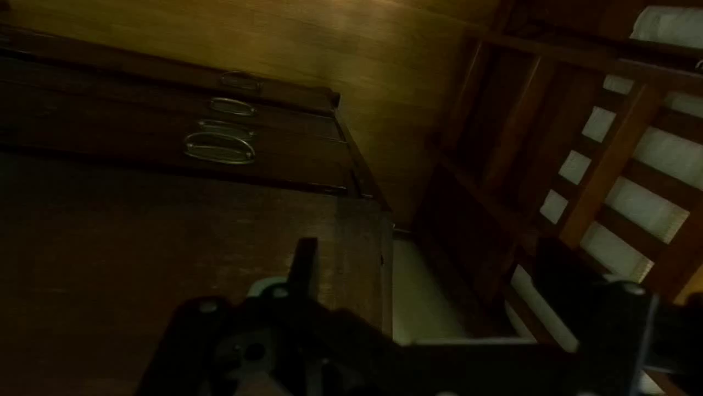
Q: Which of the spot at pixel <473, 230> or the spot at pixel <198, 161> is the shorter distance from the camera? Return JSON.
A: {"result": "spot at pixel <198, 161>"}
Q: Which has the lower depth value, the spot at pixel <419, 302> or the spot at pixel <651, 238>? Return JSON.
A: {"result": "spot at pixel <651, 238>"}
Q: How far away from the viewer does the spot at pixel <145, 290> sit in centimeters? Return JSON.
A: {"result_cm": 37.5}
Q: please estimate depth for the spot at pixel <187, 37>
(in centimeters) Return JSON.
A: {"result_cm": 117.4}
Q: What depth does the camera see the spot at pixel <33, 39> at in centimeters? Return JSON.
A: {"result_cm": 90.6}
